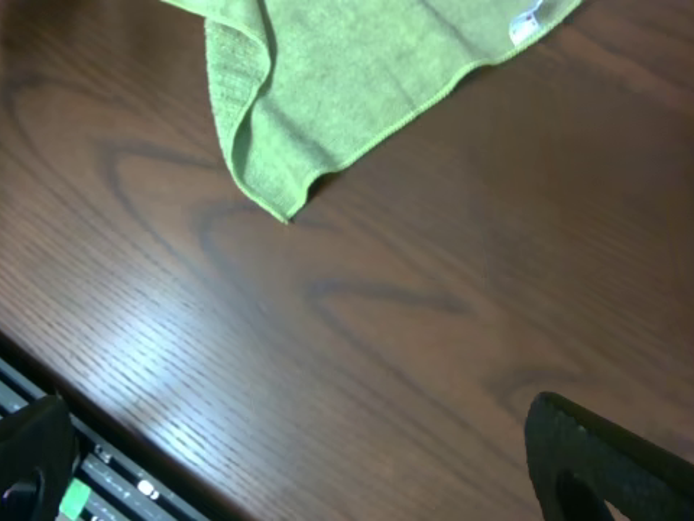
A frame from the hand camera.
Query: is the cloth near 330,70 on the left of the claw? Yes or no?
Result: No
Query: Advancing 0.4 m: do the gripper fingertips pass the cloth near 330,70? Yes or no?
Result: Yes
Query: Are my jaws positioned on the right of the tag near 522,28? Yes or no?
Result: No
